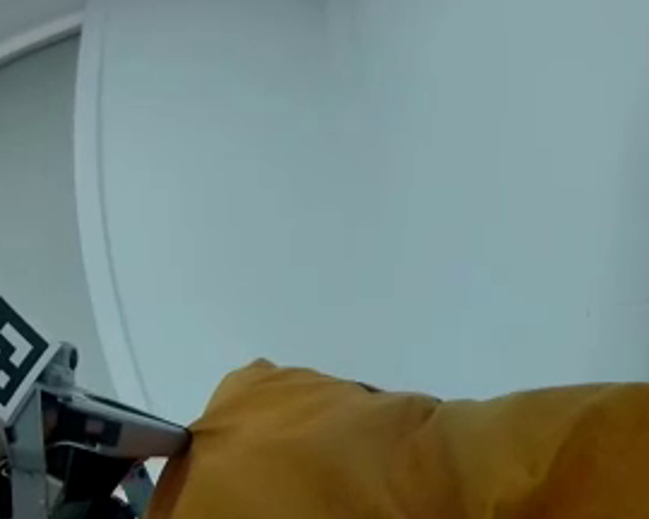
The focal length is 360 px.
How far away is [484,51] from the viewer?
601 millimetres

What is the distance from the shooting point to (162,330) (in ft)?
5.031

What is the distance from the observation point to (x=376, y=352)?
1.087 metres

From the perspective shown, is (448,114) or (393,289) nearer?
(448,114)

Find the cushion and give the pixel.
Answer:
(498, 464)

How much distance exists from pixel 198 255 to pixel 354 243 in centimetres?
62.7

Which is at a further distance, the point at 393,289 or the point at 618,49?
the point at 393,289

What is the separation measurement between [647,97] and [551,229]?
0.231 metres

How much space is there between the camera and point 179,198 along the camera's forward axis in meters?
1.489

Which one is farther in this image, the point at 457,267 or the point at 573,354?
the point at 457,267

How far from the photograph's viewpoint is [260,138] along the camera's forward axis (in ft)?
4.342

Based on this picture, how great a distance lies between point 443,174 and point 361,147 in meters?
0.371

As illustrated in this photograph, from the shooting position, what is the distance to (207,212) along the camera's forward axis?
143.4 centimetres

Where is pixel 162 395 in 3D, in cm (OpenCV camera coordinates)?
(-72.1, 52.7, 155.5)

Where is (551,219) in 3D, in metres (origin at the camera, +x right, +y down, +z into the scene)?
(0.316, -0.075, 0.468)

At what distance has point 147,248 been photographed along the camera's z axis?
156.7 cm

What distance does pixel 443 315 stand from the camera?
2.860ft

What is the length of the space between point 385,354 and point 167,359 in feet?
3.110
